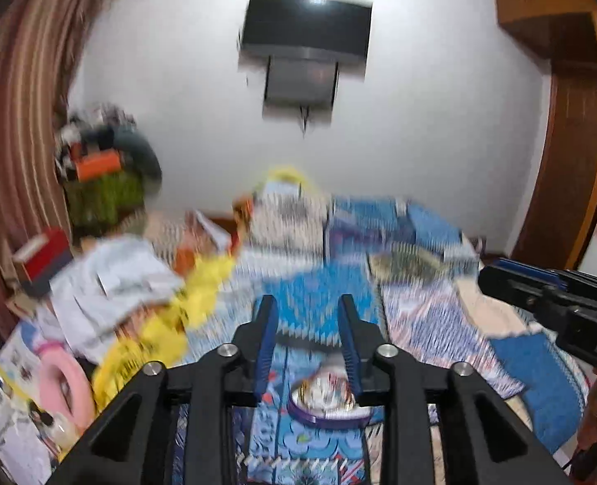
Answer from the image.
Question: How far would I have to move to get from the dark screen at 305,28 to the white wall at 432,137 in a straight line?
(A) 68 centimetres
(B) 28 centimetres
(C) 106 centimetres
(D) 44 centimetres
Answer: C

Question: Check which of the blue patterned bedspread at 320,290 and the pale folded garment at 109,286 is farther from the camera.
(A) the blue patterned bedspread
(B) the pale folded garment
Answer: B

Question: How far back from the lens is the yellow cloth at 151,344?
(A) 25 centimetres
(B) 13 centimetres
(C) 45 centimetres
Answer: C

Question: Which one is more distant from the lens: the white wall at 432,137 or the dark screen at 305,28?
(A) the dark screen
(B) the white wall
Answer: B

Question: I'm trying to figure out how much farther back point 346,155 is than point 400,262. Any idea?
(A) 193 centimetres
(B) 89 centimetres
Answer: B

Question: Which of point 239,149 and point 457,225 is at the front, depth-wise?
(A) point 457,225
(B) point 239,149
Answer: B

